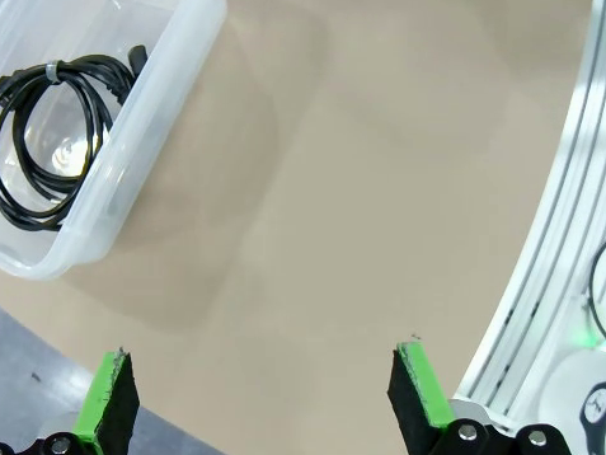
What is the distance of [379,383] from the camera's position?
0.385m

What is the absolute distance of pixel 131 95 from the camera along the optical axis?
0.999ft

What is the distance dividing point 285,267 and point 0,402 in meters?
1.518

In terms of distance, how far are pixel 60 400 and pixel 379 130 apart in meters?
1.406

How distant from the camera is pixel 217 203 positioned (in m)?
0.410

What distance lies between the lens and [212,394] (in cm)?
38.9

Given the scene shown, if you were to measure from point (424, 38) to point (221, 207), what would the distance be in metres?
0.259

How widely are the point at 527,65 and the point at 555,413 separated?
39.4cm

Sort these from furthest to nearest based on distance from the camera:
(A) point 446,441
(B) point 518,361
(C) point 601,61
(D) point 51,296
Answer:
(C) point 601,61 → (B) point 518,361 → (D) point 51,296 → (A) point 446,441

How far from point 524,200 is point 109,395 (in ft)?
1.293

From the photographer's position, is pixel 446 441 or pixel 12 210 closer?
pixel 446 441

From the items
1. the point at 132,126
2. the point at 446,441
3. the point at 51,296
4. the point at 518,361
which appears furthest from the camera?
the point at 518,361

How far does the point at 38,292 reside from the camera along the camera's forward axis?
408 mm

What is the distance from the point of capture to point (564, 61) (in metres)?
0.413

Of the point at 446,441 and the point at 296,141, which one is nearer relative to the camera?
the point at 446,441

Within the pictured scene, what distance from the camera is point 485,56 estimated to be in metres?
0.417

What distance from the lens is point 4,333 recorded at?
134.3cm

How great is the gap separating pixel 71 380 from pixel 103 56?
4.120ft

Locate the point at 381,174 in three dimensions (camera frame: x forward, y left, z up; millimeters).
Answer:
(407, -71, 47)

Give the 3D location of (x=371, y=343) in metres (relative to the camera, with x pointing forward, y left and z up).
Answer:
(0.390, -0.061, -0.100)

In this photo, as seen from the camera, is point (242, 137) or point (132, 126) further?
point (242, 137)

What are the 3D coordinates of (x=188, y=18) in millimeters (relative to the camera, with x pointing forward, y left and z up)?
(319, 84, 160)

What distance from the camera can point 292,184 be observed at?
1.342 ft
